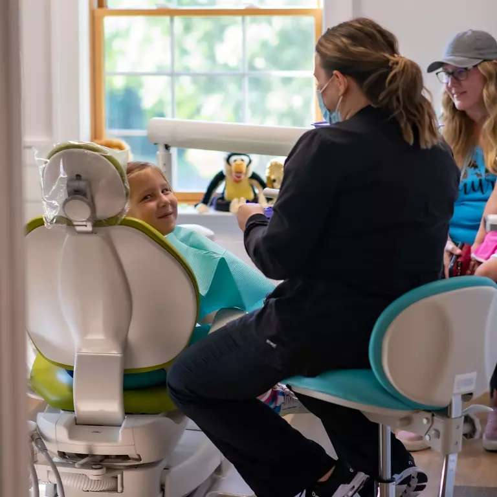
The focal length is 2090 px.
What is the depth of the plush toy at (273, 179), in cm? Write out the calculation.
Edge pixels: (276, 160), (269, 205)
Real span ~ 13.7 cm
Span in the image = sqrt((276 - 269)**2 + (205 - 160)**2) = 46 px
Distance = focal length * real span / span in the image = 2090 * 13.7 / 46 = 622.5 cm
